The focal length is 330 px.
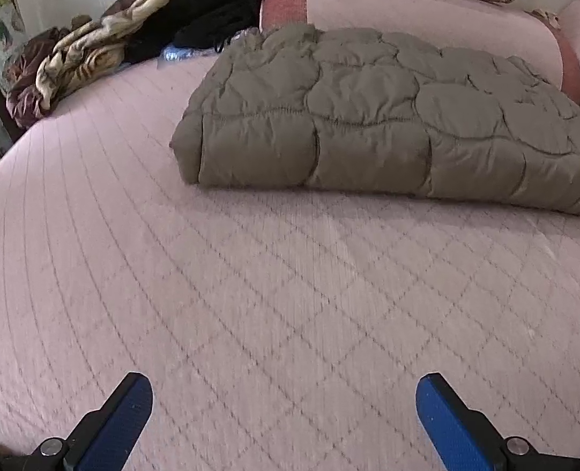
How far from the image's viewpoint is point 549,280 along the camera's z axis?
0.762 feet

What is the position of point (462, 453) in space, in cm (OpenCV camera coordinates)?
(4.8, 5.7, 6.6)

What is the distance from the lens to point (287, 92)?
27.4 cm

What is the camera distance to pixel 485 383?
0.176m

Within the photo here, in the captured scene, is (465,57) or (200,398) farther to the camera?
(465,57)

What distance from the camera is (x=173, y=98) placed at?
52.2 cm

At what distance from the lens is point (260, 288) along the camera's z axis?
0.781 feet

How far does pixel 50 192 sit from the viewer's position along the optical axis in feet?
1.174

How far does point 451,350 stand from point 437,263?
78 millimetres

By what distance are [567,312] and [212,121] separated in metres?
0.355

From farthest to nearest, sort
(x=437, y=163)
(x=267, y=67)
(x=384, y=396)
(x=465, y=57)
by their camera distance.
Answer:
(x=465, y=57)
(x=267, y=67)
(x=437, y=163)
(x=384, y=396)

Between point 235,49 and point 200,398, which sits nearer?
point 200,398

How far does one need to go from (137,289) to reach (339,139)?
0.660ft

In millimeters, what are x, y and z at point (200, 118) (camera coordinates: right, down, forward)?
(-79, -108, 278)

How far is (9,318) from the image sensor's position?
22.0cm

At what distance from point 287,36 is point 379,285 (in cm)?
36.4

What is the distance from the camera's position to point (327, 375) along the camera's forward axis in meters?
0.190

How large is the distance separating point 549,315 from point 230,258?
0.895 feet

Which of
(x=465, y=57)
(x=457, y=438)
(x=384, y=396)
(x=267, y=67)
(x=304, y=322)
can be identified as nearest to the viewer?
(x=457, y=438)

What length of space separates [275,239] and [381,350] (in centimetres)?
12.6

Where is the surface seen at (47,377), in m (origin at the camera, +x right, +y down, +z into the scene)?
(-0.188, 0.101, 0.186)

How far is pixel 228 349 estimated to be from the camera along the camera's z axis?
0.205 meters

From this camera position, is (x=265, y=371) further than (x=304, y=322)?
No
